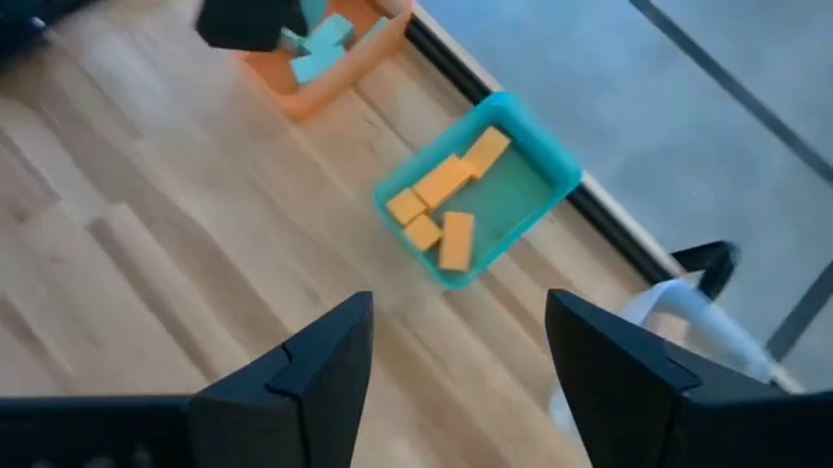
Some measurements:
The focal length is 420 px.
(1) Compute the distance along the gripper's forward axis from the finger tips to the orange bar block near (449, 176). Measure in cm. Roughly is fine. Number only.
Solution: 35
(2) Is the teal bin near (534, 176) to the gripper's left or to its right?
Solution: right
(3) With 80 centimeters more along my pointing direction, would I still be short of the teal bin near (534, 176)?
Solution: No
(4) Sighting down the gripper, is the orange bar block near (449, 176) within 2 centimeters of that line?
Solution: No
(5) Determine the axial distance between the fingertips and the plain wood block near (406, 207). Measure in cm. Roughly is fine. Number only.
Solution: 32
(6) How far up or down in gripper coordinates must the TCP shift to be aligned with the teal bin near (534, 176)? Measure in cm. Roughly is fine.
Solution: down by 5
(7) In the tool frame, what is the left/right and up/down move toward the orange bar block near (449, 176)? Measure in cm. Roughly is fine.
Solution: right by 2; down by 4
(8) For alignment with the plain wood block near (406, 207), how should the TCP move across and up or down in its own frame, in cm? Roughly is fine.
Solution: left by 3; down by 7
